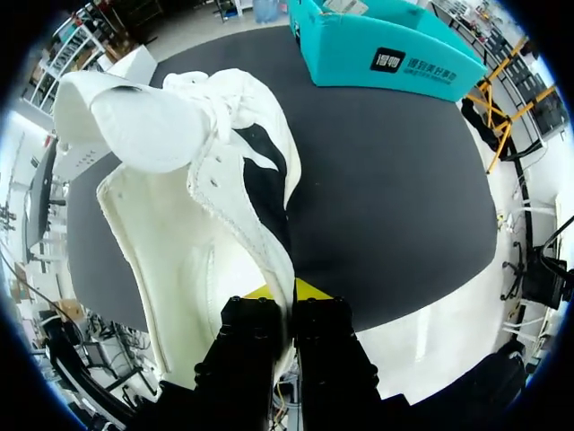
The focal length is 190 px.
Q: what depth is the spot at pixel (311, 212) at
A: 26.0 cm
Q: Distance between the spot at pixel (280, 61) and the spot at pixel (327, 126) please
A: 19.6 cm
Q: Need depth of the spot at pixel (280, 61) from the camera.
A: 30.5 cm
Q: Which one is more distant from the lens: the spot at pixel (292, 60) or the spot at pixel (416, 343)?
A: the spot at pixel (292, 60)
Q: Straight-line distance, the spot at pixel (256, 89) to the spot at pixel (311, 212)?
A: 17.2 cm
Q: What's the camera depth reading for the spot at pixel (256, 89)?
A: 13.9 cm
